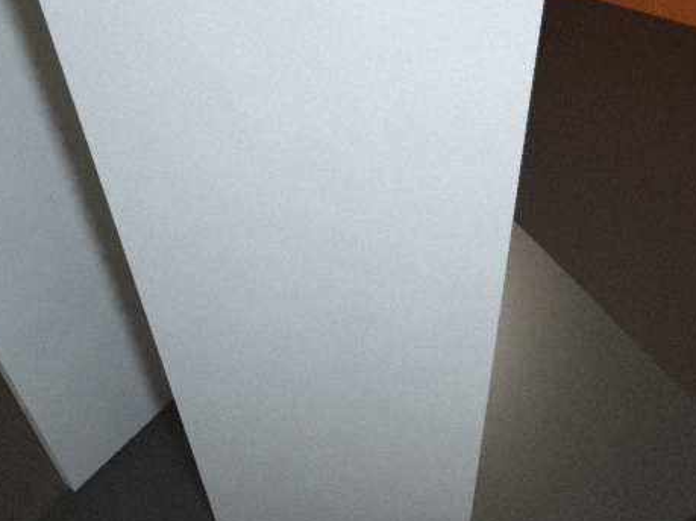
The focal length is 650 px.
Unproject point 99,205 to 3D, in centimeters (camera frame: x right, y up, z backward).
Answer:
(-20.6, 4.7, -55.2)

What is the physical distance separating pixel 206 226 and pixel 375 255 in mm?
97

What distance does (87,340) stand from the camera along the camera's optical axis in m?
0.596

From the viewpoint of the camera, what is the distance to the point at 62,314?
563mm

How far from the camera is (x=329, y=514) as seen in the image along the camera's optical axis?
0.574 m

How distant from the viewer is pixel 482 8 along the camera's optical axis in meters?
0.282

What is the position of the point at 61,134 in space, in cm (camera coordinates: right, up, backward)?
(-21.5, 9.6, -49.8)

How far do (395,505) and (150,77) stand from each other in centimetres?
41.3

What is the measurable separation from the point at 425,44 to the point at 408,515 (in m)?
0.429

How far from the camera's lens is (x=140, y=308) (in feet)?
2.089

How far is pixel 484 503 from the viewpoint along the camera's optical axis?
2.034ft

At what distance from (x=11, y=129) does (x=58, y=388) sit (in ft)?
0.782

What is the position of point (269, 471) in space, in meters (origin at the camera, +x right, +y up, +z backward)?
(-0.062, -0.168, -0.531)

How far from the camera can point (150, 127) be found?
0.327 m

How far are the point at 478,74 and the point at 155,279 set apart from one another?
0.731 feet

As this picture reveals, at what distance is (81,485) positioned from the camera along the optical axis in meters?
0.658

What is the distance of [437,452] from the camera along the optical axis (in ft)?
1.678

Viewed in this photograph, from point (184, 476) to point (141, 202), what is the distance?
0.393 metres
